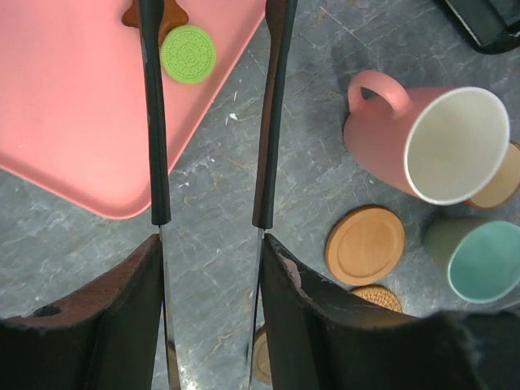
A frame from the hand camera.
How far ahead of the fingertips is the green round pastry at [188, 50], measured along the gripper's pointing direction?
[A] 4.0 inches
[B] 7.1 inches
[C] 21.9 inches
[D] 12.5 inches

[B]

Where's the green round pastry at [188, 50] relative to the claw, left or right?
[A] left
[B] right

[A]

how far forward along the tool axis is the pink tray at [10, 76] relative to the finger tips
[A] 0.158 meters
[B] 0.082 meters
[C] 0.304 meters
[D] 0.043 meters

[A]

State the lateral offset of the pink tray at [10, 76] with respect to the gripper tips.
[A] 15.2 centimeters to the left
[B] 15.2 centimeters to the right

[A]

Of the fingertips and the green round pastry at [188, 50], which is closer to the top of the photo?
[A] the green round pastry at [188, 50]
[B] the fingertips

[A]

